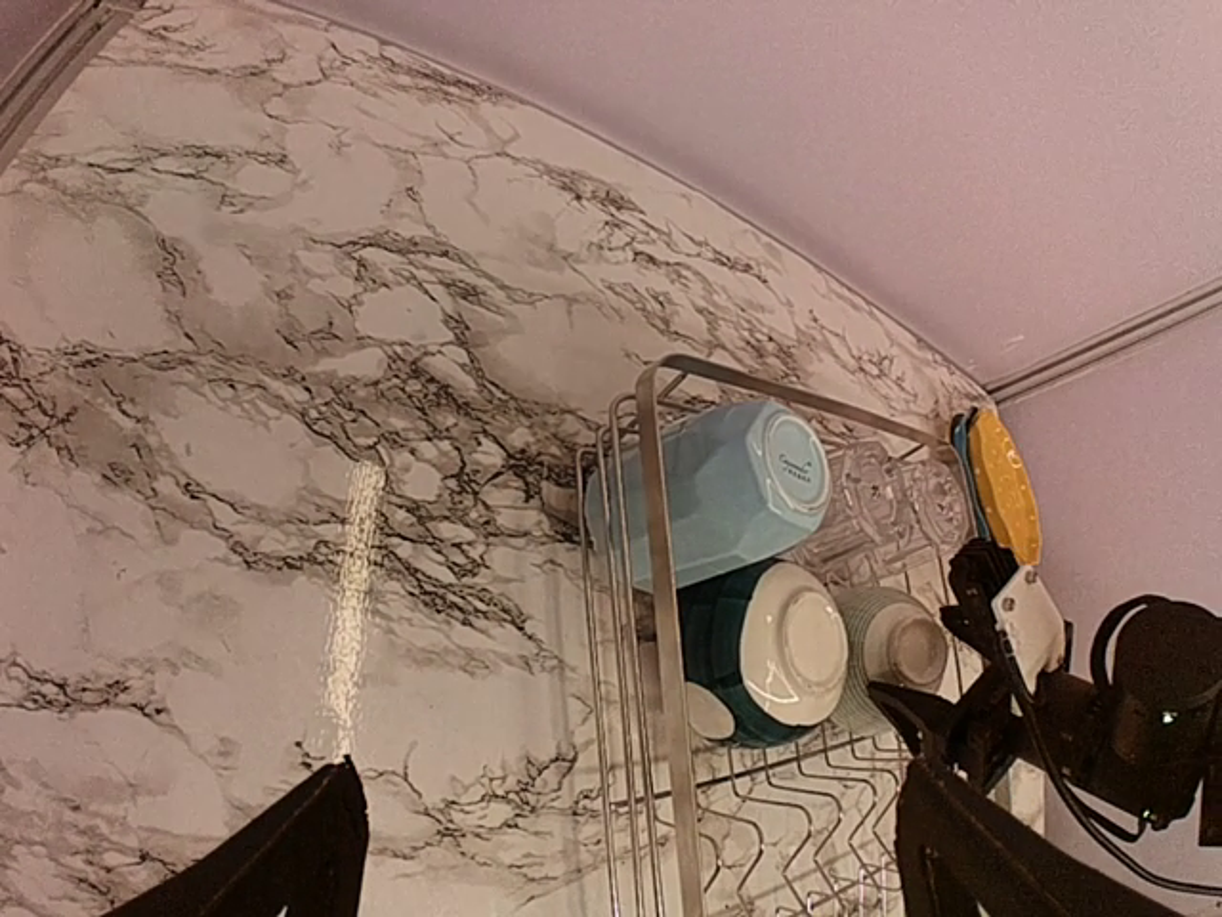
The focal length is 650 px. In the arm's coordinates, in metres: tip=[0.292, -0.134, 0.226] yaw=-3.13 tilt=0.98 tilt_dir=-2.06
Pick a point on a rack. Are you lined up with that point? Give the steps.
Rack: pixel (774, 831)
Spot straight below the gripper: (352, 738)
Gap right in the image ≈ 0.273 m
Gap up in the image ≈ -0.069 m
Image right, in the arm's axes = (cos(yaw), sin(yaw)) = (cos(-3.13), sin(-3.13)) = (-1.000, -0.012)
Image up, in the arm's axes = (-sin(yaw), cos(yaw)) = (0.012, -1.000)
Move = gap right × image right + gap up × image up = 0.273 × (-1.000, -0.012) + (-0.069) × (0.012, -1.000) = (-0.274, 0.066) m
Goal = tip + move = (0.292, -0.134) + (-0.274, 0.066) = (0.018, -0.068) m
Distance to move = √((-0.274)² + 0.066²) = 0.282 m
Lined up (within 0.02 m)? 0.282 ≥ 0.02, so no
